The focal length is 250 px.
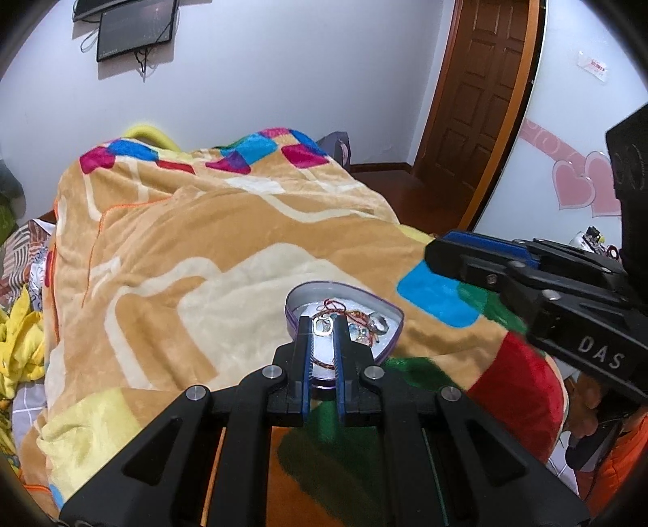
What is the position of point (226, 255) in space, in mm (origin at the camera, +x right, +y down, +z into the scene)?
(-107, -7, 257)

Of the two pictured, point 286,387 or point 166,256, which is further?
point 166,256

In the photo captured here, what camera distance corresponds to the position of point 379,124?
1682 millimetres

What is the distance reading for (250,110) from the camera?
1170mm

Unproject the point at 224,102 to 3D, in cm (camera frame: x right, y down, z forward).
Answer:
(-53.9, -85.2, 106.0)

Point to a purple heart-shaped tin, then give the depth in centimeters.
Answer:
(301, 294), 21.6 centimeters

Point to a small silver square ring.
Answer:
(322, 321)

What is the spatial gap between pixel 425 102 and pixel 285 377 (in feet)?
7.496

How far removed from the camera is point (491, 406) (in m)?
0.157

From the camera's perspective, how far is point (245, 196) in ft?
1.055

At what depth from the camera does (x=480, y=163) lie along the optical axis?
1443 millimetres

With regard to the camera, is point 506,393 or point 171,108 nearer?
point 506,393

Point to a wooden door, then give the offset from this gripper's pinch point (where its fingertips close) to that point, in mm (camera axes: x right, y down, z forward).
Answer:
(478, 93), offset (1115, -1248, 1105)

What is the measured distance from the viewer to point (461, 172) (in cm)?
162.7

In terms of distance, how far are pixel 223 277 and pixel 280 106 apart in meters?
1.366

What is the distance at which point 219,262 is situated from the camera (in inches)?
9.84

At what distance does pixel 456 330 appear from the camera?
0.725 feet

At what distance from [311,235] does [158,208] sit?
0.836 feet

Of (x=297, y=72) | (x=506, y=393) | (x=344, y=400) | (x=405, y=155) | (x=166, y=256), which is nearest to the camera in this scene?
(x=344, y=400)

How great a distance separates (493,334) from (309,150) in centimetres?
64.4
